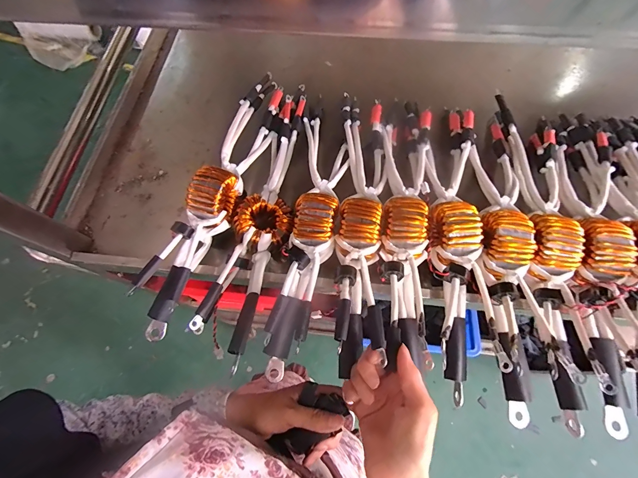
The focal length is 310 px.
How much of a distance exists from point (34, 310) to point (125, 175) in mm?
1273

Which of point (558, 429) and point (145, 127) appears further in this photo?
point (558, 429)

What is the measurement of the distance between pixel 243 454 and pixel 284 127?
0.420m

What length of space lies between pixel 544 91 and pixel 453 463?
47.59 inches

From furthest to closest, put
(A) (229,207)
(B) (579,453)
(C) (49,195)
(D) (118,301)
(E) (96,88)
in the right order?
(D) (118,301)
(B) (579,453)
(E) (96,88)
(C) (49,195)
(A) (229,207)

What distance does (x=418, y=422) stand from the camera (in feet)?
0.838

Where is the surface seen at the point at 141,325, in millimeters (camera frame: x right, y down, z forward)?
(-739, 359, 1292)

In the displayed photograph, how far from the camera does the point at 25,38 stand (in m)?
1.714

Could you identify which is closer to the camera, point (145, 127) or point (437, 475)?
point (145, 127)

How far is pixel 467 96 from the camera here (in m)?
0.605

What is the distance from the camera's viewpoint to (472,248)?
358 mm

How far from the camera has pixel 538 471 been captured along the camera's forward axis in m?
1.064

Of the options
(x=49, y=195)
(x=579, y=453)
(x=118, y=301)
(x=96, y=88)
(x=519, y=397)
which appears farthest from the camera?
(x=118, y=301)

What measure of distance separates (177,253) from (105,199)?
197mm

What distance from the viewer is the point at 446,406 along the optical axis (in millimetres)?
1174

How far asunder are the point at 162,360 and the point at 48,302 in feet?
1.883

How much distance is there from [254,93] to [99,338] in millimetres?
1297

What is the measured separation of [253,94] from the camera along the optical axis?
50.0 centimetres

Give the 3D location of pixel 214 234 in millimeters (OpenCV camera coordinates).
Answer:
(-137, -6, 408)

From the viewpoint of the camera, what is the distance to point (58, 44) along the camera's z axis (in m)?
1.759

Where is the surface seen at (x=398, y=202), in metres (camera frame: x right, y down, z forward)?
(0.095, -0.044, 0.371)

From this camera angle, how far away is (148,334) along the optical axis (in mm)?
387

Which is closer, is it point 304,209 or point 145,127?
point 304,209
